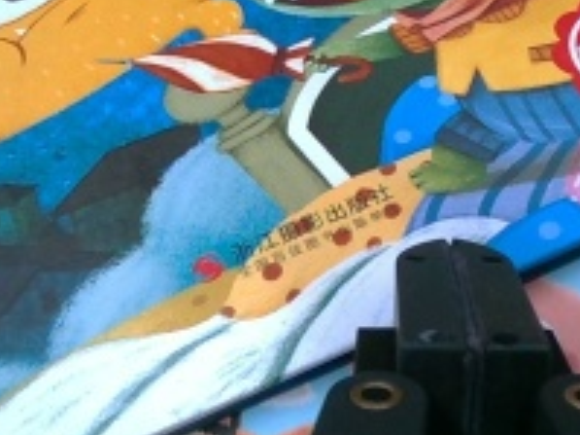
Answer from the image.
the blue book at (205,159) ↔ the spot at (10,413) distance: 5 centimetres.
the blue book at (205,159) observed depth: 13 centimetres.
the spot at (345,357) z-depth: 10 centimetres.
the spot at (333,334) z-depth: 10 centimetres.
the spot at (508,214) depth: 11 centimetres.
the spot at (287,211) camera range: 11 centimetres.
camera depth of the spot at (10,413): 10 centimetres.
